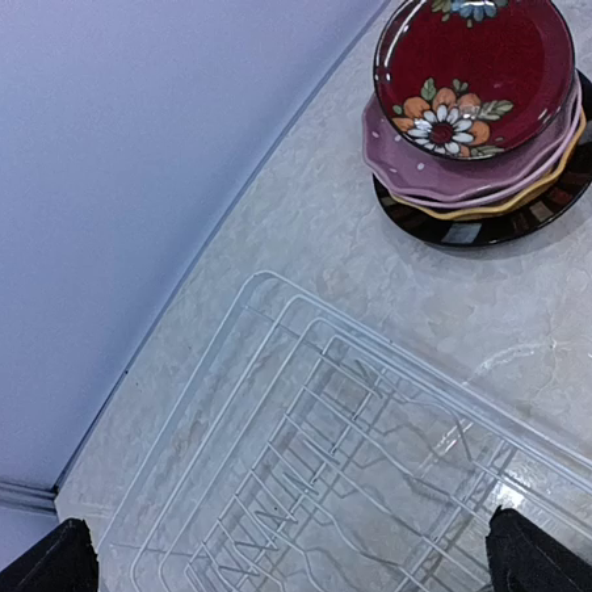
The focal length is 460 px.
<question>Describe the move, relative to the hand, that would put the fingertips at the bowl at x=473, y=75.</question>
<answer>Right: 0.143 m; up: 0.119 m; forward: 0.284 m.</answer>
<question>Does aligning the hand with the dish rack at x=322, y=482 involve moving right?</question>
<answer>Yes.</answer>
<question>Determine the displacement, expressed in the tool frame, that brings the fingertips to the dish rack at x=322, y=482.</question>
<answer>Right: 0.032 m; down: 0.200 m; forward: 0.208 m.</answer>
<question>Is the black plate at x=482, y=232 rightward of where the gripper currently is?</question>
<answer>Yes.</answer>
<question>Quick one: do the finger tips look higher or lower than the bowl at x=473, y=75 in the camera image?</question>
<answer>Lower.</answer>
